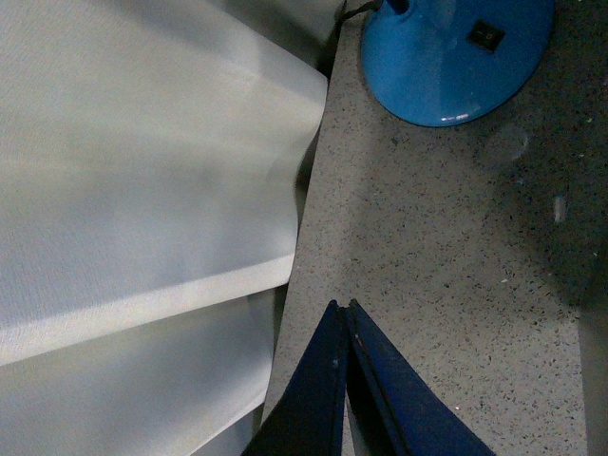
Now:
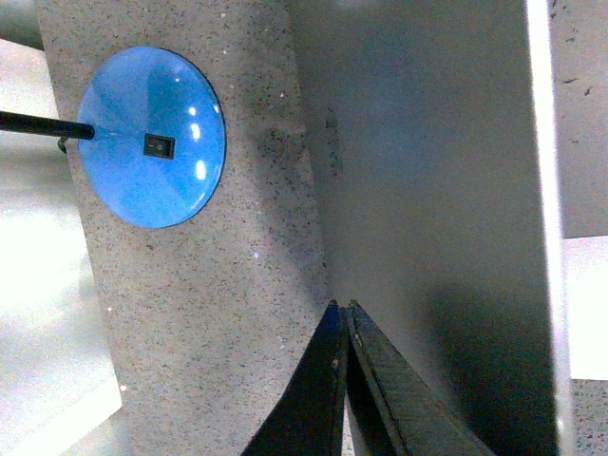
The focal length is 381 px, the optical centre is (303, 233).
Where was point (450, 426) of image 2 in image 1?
on the gripper
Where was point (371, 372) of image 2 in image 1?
on the gripper
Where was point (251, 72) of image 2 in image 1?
out of view
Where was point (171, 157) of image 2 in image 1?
[492, 50]
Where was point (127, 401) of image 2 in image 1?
[296, 280]
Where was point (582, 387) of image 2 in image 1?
out of view
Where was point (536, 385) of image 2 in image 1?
on the gripper
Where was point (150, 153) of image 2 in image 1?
[474, 40]
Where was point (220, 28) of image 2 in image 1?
out of view
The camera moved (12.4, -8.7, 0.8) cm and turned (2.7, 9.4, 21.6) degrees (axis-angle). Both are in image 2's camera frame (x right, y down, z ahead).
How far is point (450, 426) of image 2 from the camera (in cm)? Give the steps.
Same point in image 1: it moves with the camera, so can't triangulate
Estimated depth ≈ 6.2 cm
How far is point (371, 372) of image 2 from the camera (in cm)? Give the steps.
Same point in image 1: it moves with the camera, so can't triangulate
Estimated depth ≈ 7.4 cm
